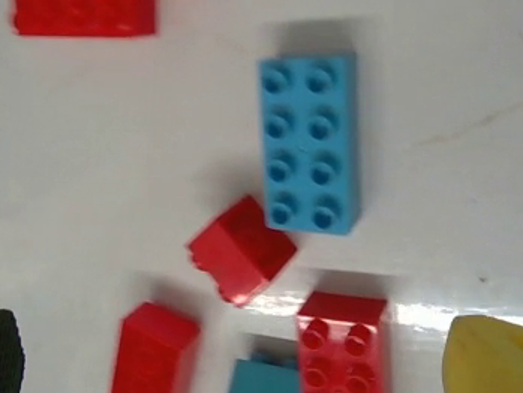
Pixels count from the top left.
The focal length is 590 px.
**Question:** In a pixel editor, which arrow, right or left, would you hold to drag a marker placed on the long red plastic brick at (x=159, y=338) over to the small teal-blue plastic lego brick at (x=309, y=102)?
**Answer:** right

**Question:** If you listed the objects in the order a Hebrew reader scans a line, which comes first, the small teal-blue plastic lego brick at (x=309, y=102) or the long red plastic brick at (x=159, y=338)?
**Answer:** the small teal-blue plastic lego brick

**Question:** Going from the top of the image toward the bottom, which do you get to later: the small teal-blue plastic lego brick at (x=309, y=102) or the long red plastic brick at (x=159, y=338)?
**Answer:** the long red plastic brick

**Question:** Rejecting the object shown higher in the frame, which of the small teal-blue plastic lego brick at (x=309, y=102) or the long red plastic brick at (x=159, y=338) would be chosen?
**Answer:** the long red plastic brick

